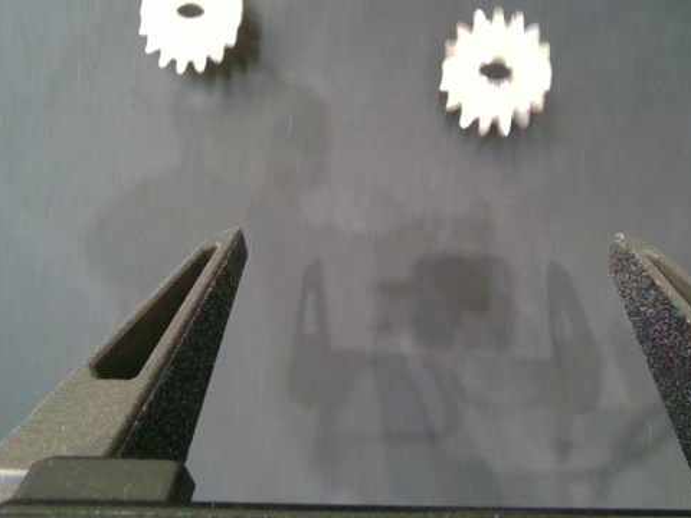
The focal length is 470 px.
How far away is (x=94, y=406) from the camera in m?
0.075

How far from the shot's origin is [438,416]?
202 mm

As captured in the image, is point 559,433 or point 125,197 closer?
point 559,433

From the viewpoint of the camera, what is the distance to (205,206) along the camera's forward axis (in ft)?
0.712

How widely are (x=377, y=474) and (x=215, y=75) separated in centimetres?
19.3

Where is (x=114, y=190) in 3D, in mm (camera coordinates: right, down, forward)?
(-104, -31, 222)

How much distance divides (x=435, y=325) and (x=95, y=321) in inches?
6.05

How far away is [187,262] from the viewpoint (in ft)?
0.361

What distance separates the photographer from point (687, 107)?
0.191 metres

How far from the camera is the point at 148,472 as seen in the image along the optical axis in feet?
0.208

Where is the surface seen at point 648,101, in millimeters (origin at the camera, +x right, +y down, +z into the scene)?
(134, -70, 193)

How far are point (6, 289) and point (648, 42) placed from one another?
311 mm

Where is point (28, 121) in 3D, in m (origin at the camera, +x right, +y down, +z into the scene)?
(-0.145, -0.063, 0.228)

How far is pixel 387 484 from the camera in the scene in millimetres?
204

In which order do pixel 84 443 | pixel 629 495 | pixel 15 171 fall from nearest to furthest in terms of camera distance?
pixel 84 443
pixel 629 495
pixel 15 171

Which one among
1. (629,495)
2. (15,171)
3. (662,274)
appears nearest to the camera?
(662,274)

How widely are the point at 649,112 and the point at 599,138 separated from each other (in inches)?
0.99

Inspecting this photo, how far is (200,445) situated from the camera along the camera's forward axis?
215 mm

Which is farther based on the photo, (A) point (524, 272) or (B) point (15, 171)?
(B) point (15, 171)

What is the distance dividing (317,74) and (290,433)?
0.161 metres

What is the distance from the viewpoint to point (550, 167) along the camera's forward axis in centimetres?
19.8

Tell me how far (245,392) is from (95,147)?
13.1cm

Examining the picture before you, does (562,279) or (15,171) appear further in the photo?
(15,171)
